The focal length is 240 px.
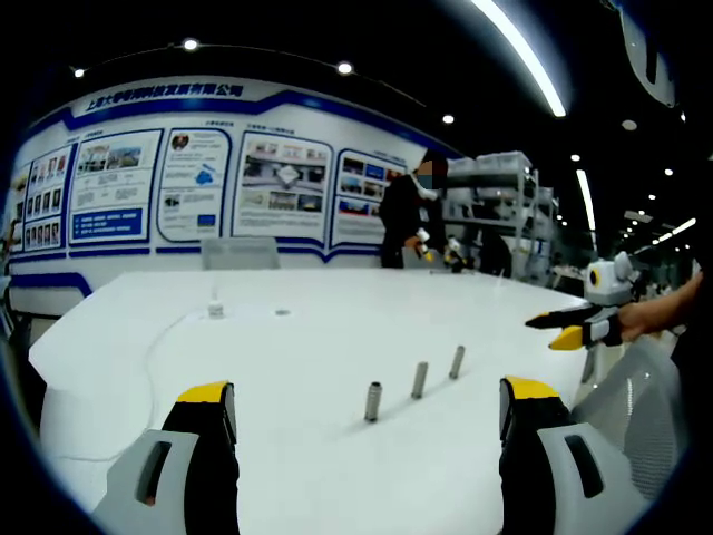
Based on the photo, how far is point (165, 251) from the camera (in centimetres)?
157.4

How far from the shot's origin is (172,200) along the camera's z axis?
1.511 metres

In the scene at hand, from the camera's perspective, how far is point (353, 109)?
226.4 cm

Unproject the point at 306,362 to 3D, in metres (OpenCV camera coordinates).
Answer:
(-0.094, 0.149, 0.366)

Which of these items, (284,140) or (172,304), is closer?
(172,304)

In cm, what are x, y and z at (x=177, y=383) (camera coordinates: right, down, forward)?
(-26.4, 15.7, 22.9)

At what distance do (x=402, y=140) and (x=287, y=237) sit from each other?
6.332 feet

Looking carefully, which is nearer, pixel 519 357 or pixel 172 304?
pixel 519 357

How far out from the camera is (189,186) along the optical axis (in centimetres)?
158.2

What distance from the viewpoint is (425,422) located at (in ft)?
0.804

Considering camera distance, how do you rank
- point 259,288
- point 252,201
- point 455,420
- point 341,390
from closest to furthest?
point 455,420
point 341,390
point 259,288
point 252,201

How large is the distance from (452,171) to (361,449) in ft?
9.956

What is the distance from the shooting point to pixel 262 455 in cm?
16.9

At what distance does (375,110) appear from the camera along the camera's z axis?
241.8 cm

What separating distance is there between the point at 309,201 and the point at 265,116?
1014 mm

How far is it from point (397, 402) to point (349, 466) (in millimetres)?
126

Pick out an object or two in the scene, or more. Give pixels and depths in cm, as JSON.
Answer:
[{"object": "table", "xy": [379, 307], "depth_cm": 69.4}]

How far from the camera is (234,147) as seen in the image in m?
1.721
